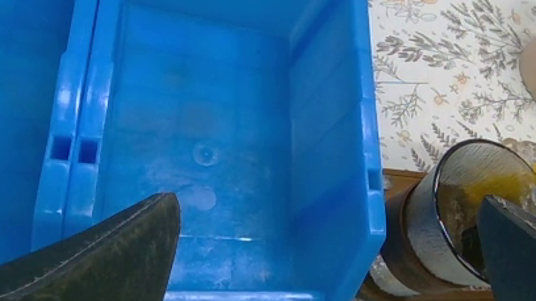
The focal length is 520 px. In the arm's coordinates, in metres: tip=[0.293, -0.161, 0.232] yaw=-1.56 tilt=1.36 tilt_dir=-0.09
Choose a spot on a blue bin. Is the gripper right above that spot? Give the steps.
Blue bin: pixel (226, 90)
Going straight down, the gripper lands at: (202, 294)
Error right in the image ≈ 0.010 m
Error up in the image ≈ 0.157 m
Image right, in the arm's axes = (cos(yaw), sin(yaw)) = (cos(-1.56), sin(-1.56)) = (0.011, -1.000)
Image up, in the arm's axes = (-sin(yaw), cos(yaw)) = (1.000, 0.011)
Move = error right × image right + error up × image up = 0.010 × (0.011, -1.000) + 0.157 × (1.000, 0.011) = (0.157, -0.008) m
Target = tip + move = (0.293, -0.161) + (0.157, -0.008) = (0.450, -0.169) m
Distance to move = √(0.157² + (-0.008)²) = 0.157 m
Lined up (within 0.02 m)? 0.157 ≥ 0.02, so no
